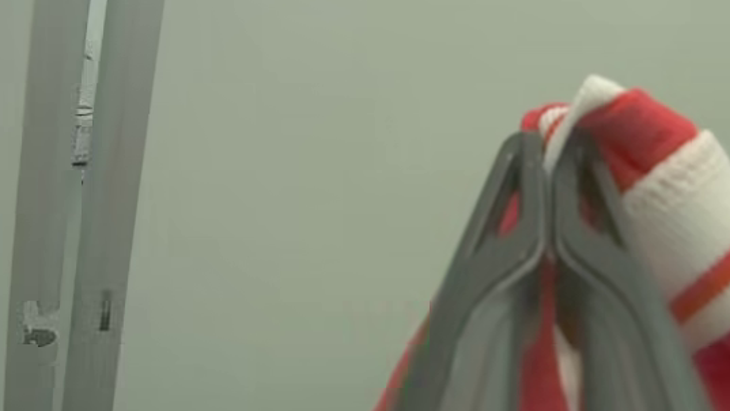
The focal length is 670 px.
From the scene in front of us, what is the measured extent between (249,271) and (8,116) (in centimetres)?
22.9

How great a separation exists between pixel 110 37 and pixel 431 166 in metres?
0.320

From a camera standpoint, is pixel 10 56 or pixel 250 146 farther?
pixel 250 146

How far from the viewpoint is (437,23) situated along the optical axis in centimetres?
63.9

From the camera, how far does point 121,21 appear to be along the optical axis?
517 millimetres

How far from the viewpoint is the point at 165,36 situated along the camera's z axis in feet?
1.759

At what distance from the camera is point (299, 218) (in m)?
0.647

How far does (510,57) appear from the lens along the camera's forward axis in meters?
0.696

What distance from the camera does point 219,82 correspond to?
56.8 centimetres

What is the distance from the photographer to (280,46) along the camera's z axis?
578 mm

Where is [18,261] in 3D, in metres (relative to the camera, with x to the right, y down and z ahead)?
(-0.244, 0.038, 0.546)

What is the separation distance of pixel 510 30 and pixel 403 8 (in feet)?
0.445

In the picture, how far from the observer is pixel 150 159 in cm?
56.5

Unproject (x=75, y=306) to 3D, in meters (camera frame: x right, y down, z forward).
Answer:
(-0.217, 0.075, 0.581)

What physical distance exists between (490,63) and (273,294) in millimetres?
313

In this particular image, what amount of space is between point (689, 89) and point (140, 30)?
706 millimetres

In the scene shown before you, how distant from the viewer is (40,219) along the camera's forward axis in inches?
21.32

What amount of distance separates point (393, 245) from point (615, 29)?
0.374m

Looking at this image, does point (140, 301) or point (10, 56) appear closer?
point (10, 56)

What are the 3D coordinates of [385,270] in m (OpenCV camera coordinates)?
(0.023, 0.066, 0.717)
